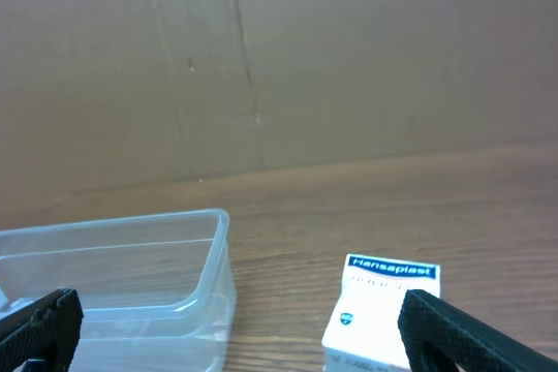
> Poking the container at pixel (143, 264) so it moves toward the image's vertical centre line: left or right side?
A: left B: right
A: left
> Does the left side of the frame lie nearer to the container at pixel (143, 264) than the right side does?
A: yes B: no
A: yes
